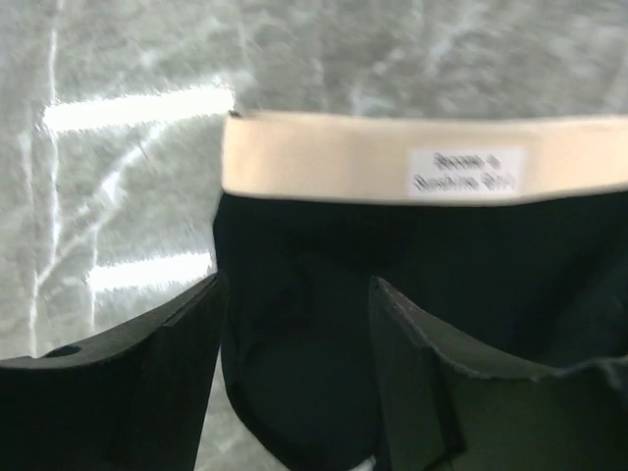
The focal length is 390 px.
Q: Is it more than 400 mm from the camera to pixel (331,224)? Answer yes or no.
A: no
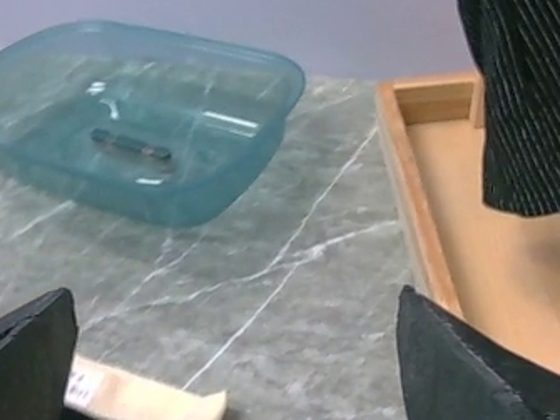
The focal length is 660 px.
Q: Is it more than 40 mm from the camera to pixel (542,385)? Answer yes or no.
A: yes
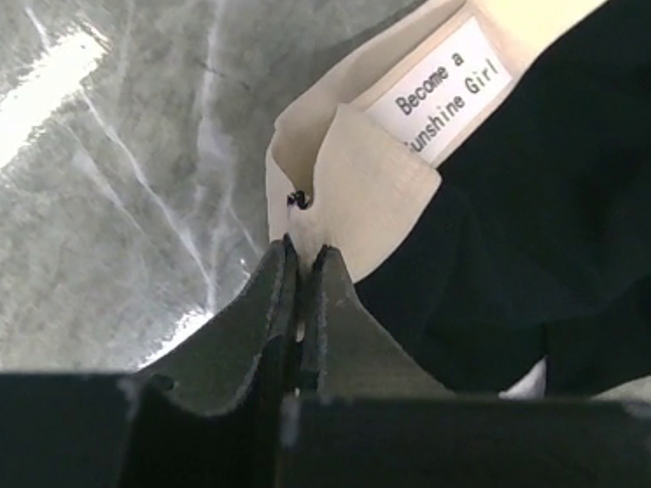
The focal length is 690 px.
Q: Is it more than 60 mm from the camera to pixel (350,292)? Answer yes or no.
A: yes
